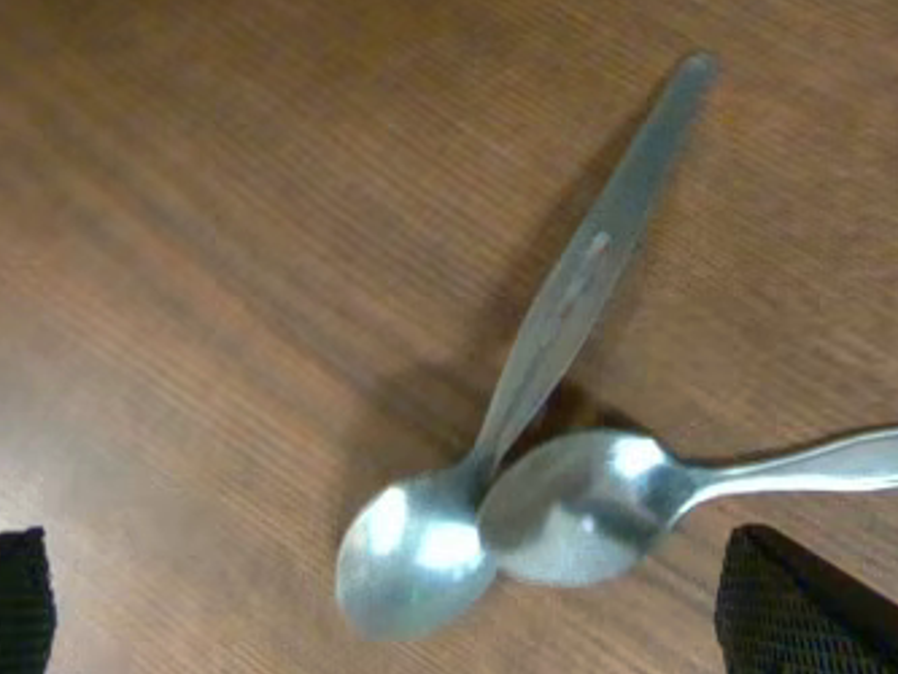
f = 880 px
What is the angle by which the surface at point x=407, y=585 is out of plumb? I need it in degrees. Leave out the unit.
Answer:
82
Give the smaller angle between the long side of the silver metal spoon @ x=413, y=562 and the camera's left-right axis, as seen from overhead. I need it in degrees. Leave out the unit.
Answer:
54
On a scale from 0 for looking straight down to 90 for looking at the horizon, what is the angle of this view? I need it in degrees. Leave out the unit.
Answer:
9
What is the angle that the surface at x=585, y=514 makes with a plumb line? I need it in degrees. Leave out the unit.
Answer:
76
